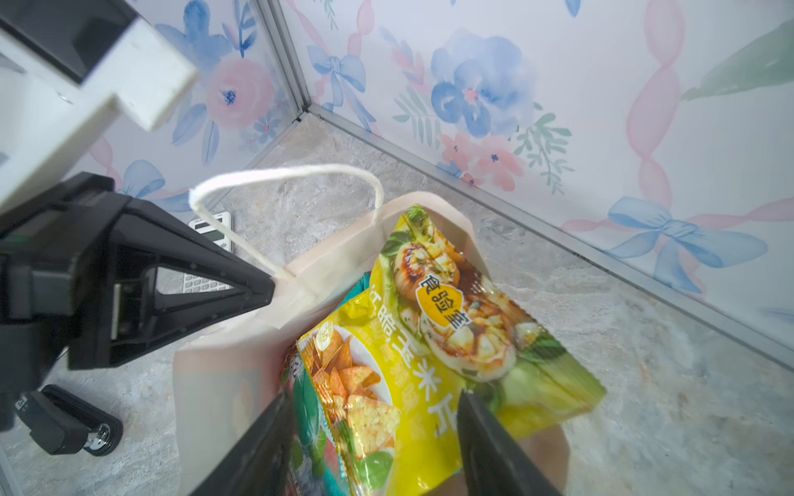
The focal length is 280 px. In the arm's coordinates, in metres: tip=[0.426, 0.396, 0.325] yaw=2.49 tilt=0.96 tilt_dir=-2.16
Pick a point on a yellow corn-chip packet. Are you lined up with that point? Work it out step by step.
Yellow corn-chip packet: pixel (429, 343)
Where the gripper would land if lowered straight down: (382, 406)
Gap right in the image ~ 0.026 m
Gap up in the image ~ 0.027 m
Image right, in the arm's axes = (cos(yaw), sin(yaw)) = (cos(2.49), sin(2.49)) = (-0.795, 0.606)
Image up, in the arm's axes = (-sin(yaw), cos(yaw)) = (-0.606, -0.795)
Move = gap right * image right + gap up * image up = 0.026 * (-0.795, 0.606) + 0.027 * (-0.606, -0.795) = (-0.037, -0.006) m
New position = tip + move = (0.426, 0.396) + (-0.037, -0.006) = (0.389, 0.390) m
Length of the move = sqrt((-0.037)**2 + (-0.006)**2) = 0.037 m
Lined up (within 0.02 m)? 0.037 >= 0.02, so no
